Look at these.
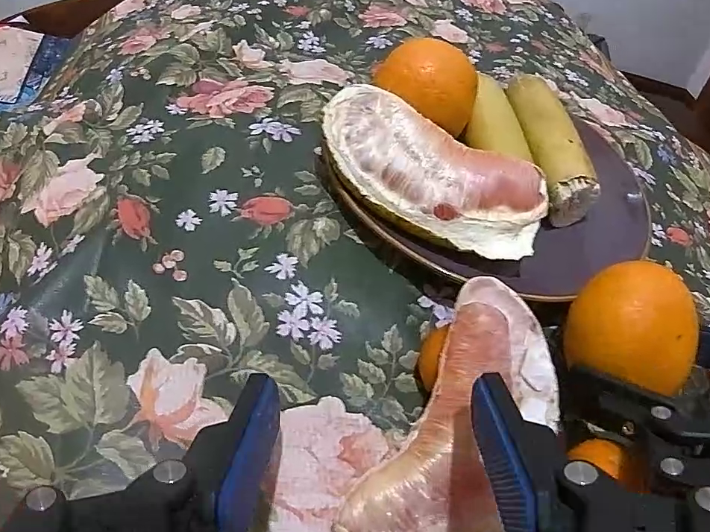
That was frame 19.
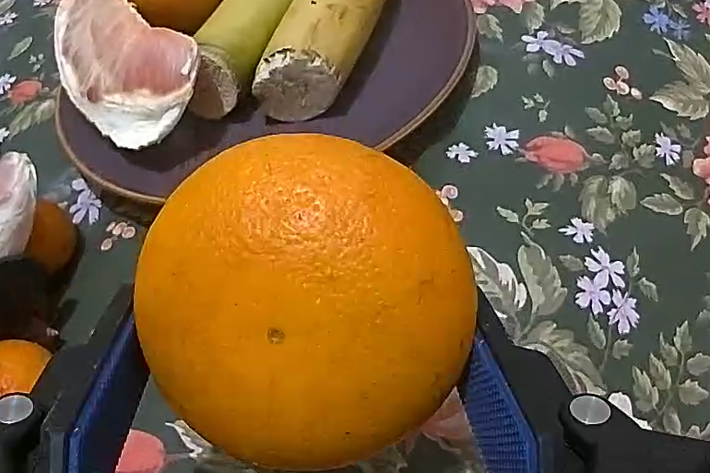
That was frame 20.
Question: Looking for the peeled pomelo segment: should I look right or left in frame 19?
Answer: right

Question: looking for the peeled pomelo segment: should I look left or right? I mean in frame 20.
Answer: left

